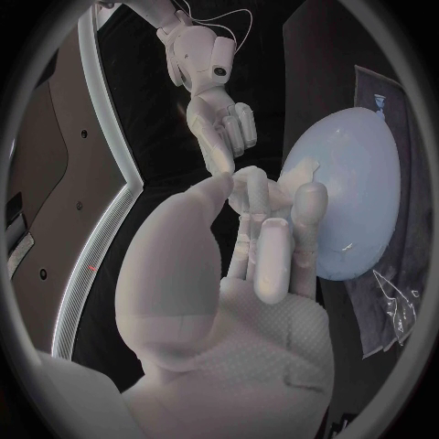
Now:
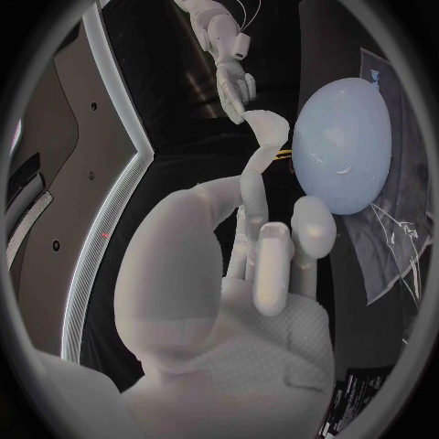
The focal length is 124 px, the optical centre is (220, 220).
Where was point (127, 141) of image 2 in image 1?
[116, 171]
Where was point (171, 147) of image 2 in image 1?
[160, 179]
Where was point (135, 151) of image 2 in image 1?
[124, 182]
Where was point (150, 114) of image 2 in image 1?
[140, 145]
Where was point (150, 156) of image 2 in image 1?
[139, 188]
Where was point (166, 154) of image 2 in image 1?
[156, 185]
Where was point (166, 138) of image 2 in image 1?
[156, 170]
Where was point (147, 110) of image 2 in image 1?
[137, 140]
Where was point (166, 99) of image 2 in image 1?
[155, 130]
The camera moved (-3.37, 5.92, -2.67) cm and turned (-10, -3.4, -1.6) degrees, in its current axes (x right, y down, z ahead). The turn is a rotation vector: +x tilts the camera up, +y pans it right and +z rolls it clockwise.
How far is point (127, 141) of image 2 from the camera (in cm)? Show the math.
In image 1: (116, 171)
Lens distortion: too large to triangulate
Estimated depth ≈ 105.2 cm
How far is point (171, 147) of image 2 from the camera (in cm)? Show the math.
In image 1: (160, 179)
Lens distortion: too large to triangulate
Estimated depth ≈ 135.7 cm
